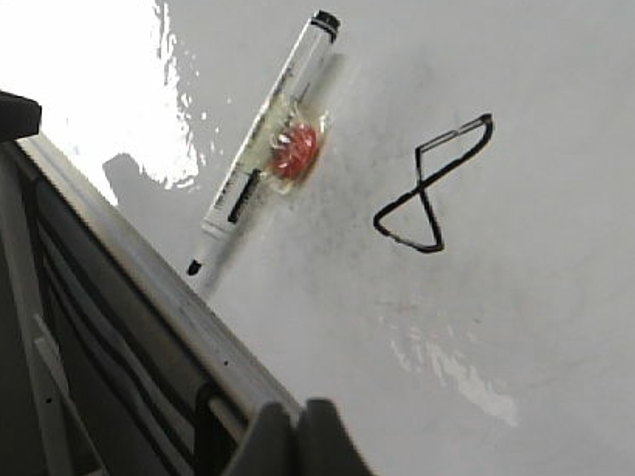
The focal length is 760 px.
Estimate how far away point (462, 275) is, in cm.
28.2
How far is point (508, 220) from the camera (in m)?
0.277
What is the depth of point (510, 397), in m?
0.251
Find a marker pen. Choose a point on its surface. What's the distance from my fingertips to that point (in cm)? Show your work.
Where the fingertips would meet: pixel (297, 456), depth: about 11.7 cm
Marker pen: pixel (308, 56), depth: about 35.6 cm
Ahead = object depth - fingertip depth = 35.6 - 11.7 = 23.9 cm
Right of the fingertips: about 0.7 cm
Down from the fingertips: about -12.3 cm
Straight-line distance = sqrt(ahead^2 + right^2 + down^2) = sqrt(23.9^2 + 0.7^2 + (-12.3)^2) = 26.9 cm
